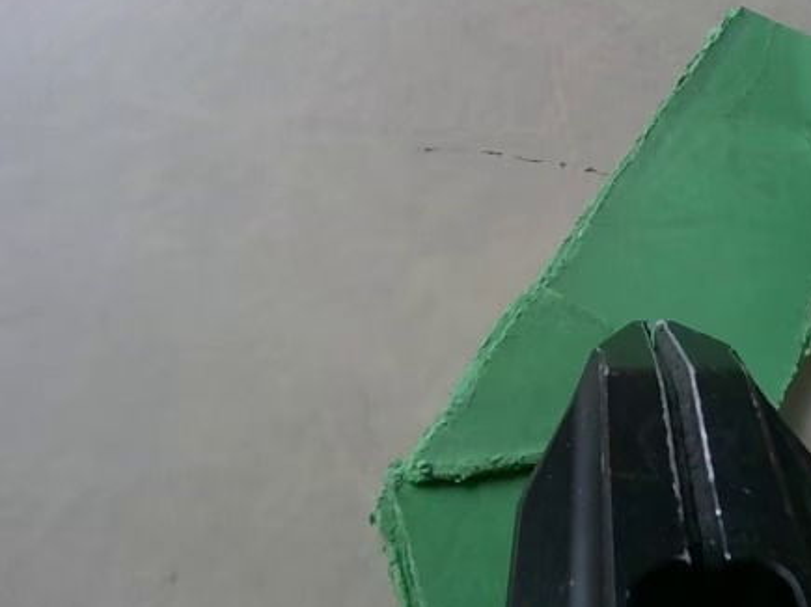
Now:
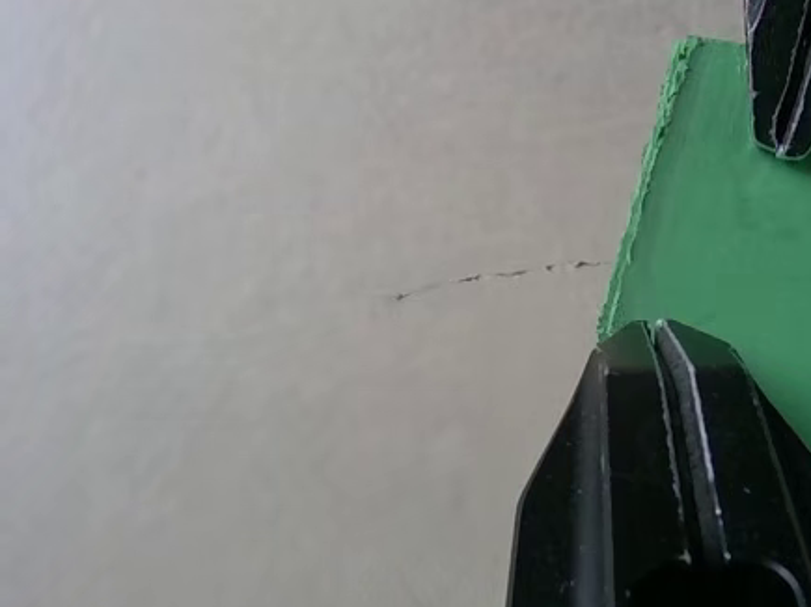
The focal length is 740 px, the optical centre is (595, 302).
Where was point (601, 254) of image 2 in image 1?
[606, 165]
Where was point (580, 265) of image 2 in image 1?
[589, 170]
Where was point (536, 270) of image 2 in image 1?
[550, 163]
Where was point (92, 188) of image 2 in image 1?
out of view
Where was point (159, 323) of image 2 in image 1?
[222, 112]
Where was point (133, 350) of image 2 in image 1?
[193, 126]
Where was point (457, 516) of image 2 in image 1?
[417, 326]
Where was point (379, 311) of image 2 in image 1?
[407, 155]
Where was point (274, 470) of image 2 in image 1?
[278, 247]
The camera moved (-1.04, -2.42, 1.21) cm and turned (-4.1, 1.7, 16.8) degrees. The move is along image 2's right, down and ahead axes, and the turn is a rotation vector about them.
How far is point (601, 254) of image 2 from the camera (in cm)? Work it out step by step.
Match in image 1: (606, 165)
Lens distortion: small
Without the rotation = (606, 165) rotated by (4.1, -1.7, -16.8) degrees = (536, 116)
Disparity in y = 116 - 254 = -138 px
Pixels from centre = 116 - 302 = -186 px
Depth = (focal length × move down - pixels from centre × move ahead) / disparity = (740 × (-2.42) - (-186) × 1.21) / (-138) = (-1790.8 - (-225.06)) / (-138) = -1565.74 / (-138) = 11.3 cm
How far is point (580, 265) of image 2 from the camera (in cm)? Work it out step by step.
Match in image 1: (589, 170)
Lens distortion: small
Without the rotation = (589, 170) rotated by (4.1, -1.7, -16.8) degrees = (521, 126)
Disparity in y = 126 - 265 = -139 px
Pixels from centre = 126 - 302 = -176 px
Depth = (focal length × move down - pixels from centre × move ahead) / disparity = (740 × (-2.42) - (-176) × 1.21) / (-139) = (-1790.8 - (-212.96)) / (-139) = -1577.84 / (-139) = 11.4 cm
